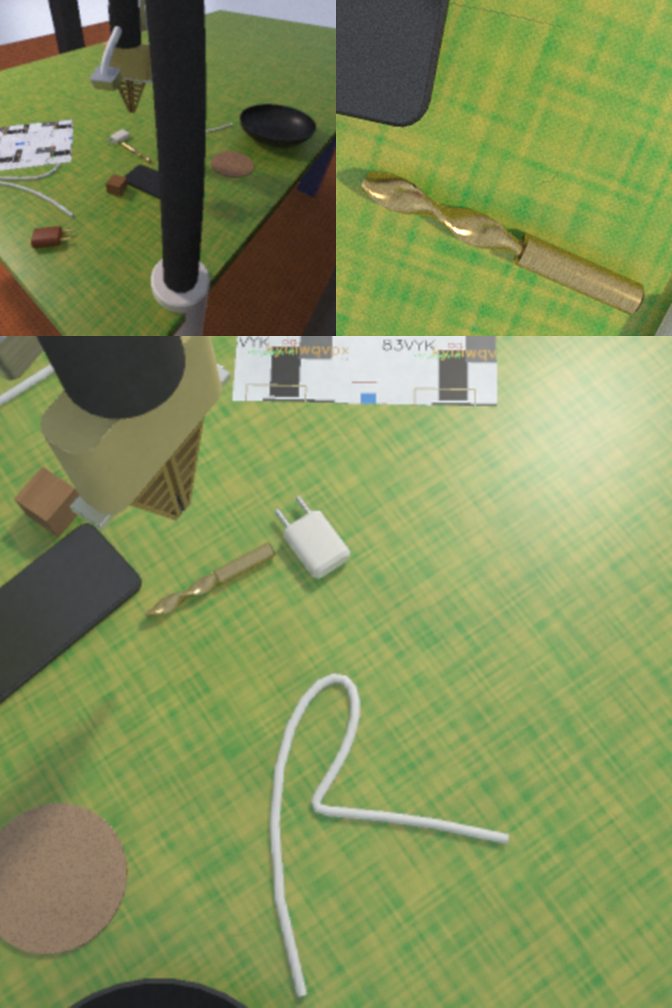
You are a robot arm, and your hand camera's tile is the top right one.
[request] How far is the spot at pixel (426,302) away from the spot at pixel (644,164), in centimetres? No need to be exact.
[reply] Straight line: 9cm.
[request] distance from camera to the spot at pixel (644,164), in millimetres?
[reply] Roughly 221mm from the viewpoint.
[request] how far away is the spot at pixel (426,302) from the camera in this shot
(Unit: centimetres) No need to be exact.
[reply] It's 24cm away.
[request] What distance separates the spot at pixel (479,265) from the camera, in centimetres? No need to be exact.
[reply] 23cm, roughly.
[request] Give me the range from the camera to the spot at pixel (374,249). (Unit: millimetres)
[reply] I'd say 230mm.
